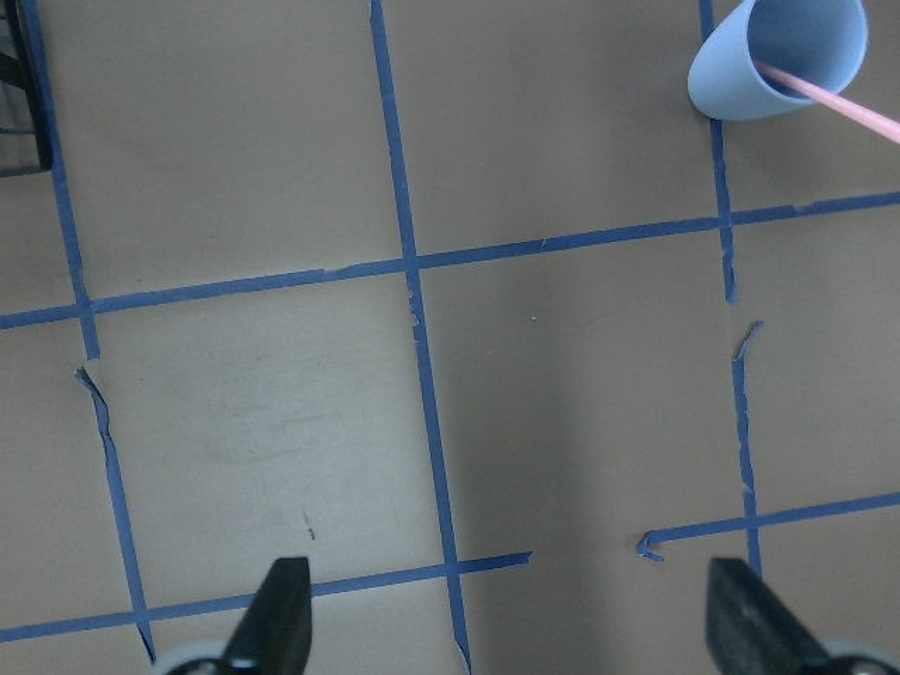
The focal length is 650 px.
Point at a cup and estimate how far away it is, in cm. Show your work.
Pixel: (746, 85)
Endpoints: (693, 61), (864, 61)
Apparent span = 864 − 693 = 171 px
Actual span ≈ 10.5 cm
Distance = focal length × actual span / apparent span = 650 × 10.5 / 171 = 39.9 cm
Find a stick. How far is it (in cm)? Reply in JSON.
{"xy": [844, 106], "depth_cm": 37.4}
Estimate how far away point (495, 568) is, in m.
0.52
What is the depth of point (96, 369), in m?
0.48
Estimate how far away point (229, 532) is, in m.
0.50
